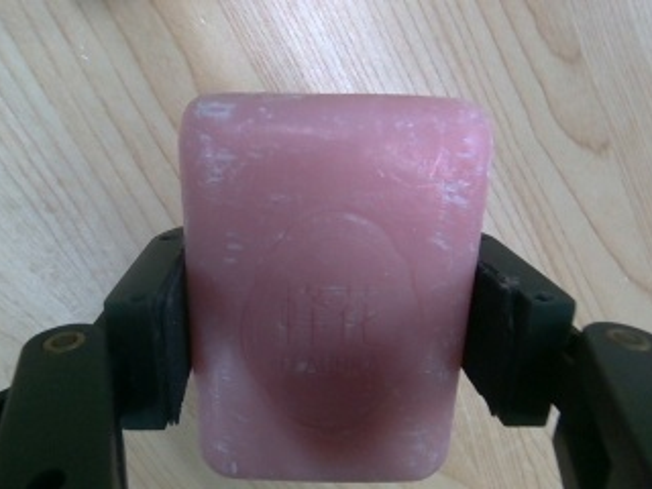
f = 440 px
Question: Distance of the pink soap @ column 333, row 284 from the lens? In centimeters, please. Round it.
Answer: The pink soap @ column 333, row 284 appears at a camera distance of 7 cm.

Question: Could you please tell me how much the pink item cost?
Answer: I'm sorry, but I can't tell its price from this photo.

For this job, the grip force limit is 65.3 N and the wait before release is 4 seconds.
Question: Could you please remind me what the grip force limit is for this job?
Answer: The grip force limit for this job is 65.3 N.

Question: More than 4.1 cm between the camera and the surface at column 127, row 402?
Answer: Yep

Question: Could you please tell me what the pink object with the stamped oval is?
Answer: It appears to be a bar of soap.

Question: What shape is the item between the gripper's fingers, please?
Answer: A rectangle with rounded corners

